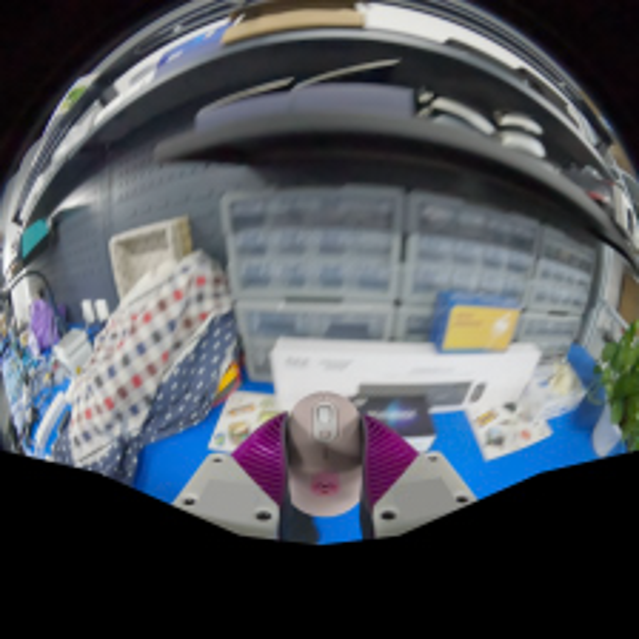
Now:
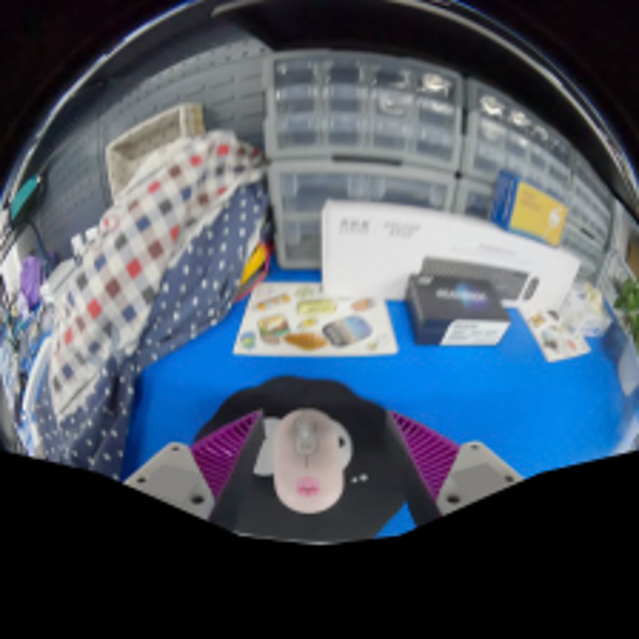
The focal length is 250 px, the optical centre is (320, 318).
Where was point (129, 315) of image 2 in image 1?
[134, 411]
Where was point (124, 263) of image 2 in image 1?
[129, 376]
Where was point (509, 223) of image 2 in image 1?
[443, 345]
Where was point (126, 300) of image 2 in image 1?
[132, 401]
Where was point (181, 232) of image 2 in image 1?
[170, 355]
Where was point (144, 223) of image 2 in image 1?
[142, 348]
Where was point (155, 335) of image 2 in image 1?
[153, 425]
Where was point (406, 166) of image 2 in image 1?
[347, 302]
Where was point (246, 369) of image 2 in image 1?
hidden
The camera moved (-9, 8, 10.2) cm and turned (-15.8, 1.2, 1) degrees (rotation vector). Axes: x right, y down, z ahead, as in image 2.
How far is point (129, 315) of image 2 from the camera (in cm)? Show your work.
In image 1: (134, 411)
Lens distortion: too large to triangulate
Estimated depth ≈ 24.3 cm
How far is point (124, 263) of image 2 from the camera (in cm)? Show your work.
In image 1: (129, 376)
Lens distortion: too large to triangulate
Estimated depth ≈ 22.2 cm
